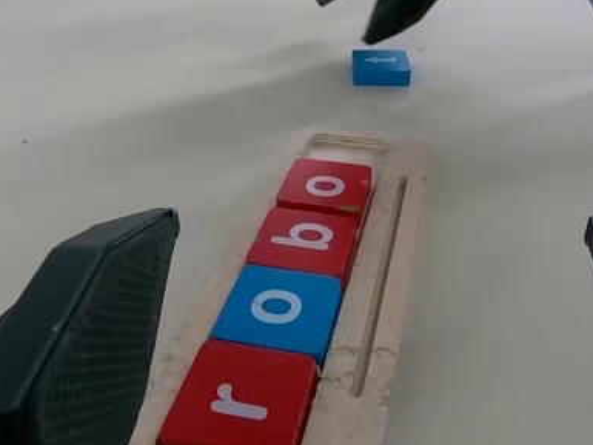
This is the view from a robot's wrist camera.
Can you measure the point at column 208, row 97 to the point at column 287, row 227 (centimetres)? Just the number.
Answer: 13.3
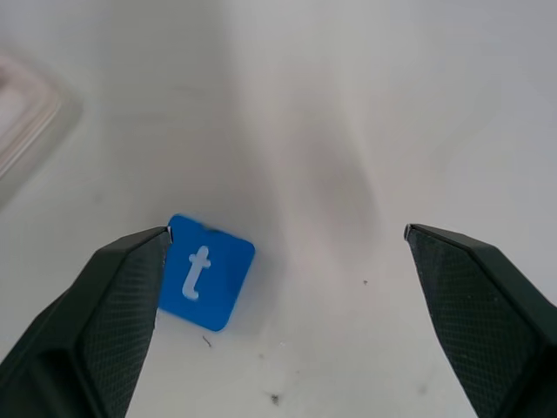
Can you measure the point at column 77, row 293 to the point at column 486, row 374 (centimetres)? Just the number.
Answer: 8.1
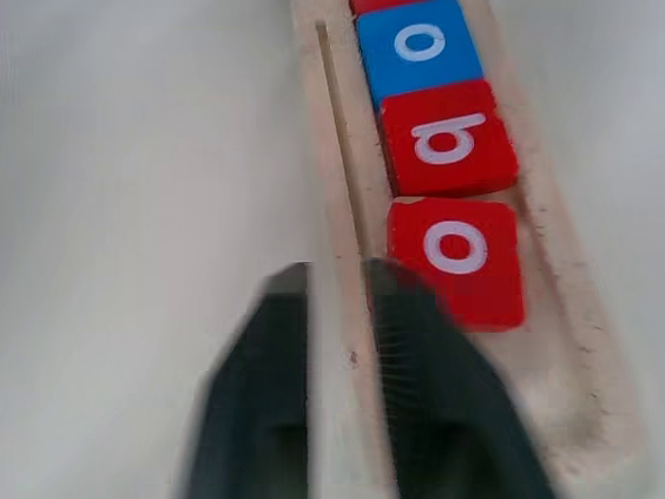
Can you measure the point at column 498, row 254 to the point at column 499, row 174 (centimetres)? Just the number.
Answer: 2.4
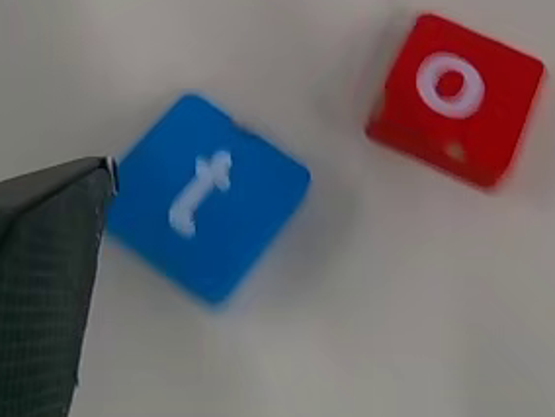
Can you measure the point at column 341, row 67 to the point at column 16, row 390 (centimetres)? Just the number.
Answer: 12.2
